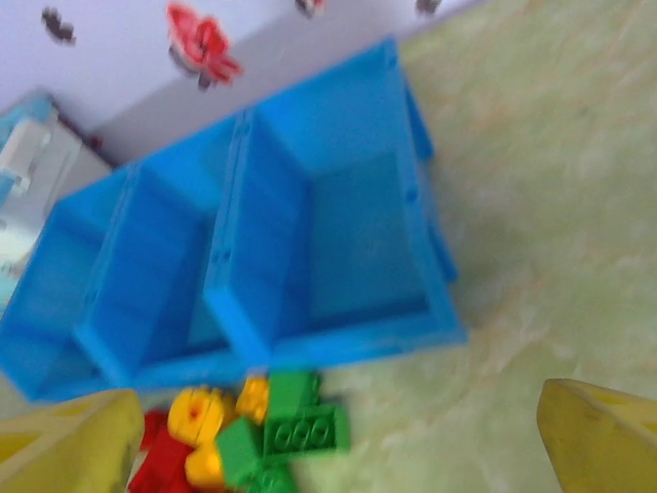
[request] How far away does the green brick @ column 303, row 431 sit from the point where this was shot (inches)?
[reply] 11.9 inches
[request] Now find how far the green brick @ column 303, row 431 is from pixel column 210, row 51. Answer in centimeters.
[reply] 48.1 centimeters
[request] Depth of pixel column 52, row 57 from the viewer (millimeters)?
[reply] 525 millimeters
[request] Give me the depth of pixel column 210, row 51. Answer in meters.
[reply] 0.530 meters
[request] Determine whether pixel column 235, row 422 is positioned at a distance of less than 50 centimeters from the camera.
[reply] yes
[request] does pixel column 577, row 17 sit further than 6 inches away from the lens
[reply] yes
